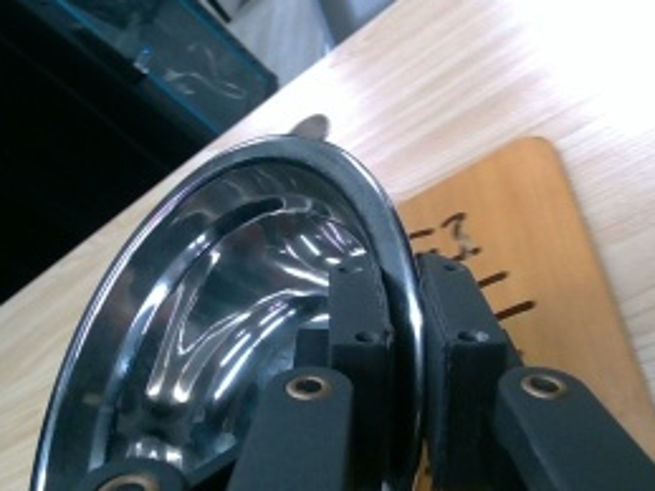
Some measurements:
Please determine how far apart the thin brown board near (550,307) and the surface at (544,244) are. roughly 2.4 centimeters
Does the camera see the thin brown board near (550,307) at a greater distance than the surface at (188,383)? no
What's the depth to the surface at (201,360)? roughly 19.3 centimeters
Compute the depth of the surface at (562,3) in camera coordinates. roughly 24.1 centimeters
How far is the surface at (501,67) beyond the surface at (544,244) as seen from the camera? roughly 7.0 centimeters
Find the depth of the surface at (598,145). roughly 18.7 centimeters
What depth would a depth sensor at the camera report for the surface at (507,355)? roughly 7.7 centimeters
